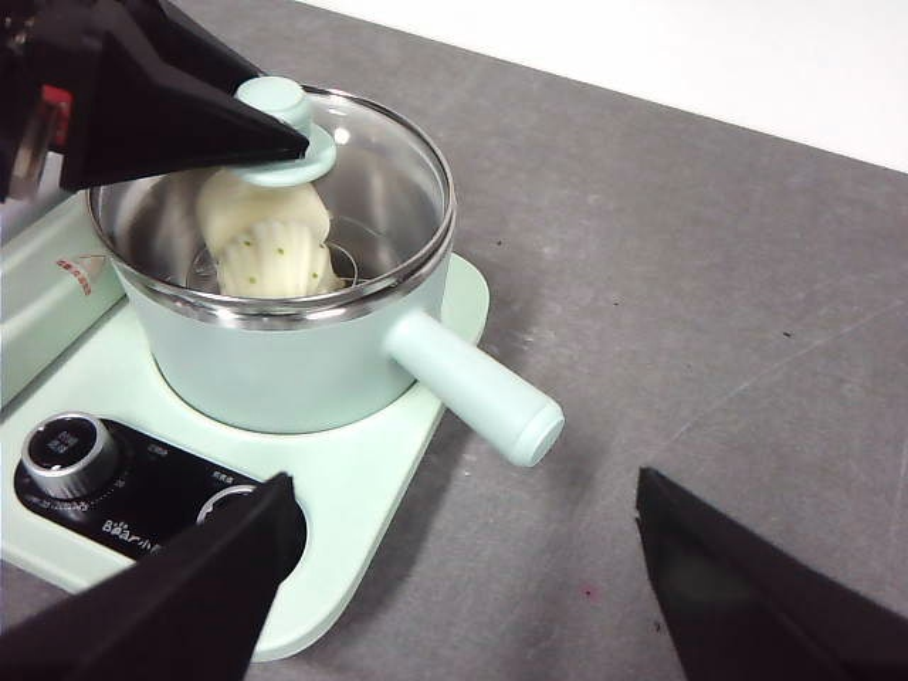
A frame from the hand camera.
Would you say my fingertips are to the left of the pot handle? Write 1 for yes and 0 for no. 1
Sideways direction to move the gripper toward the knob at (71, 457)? Left.
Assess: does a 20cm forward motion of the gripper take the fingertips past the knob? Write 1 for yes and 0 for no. 1
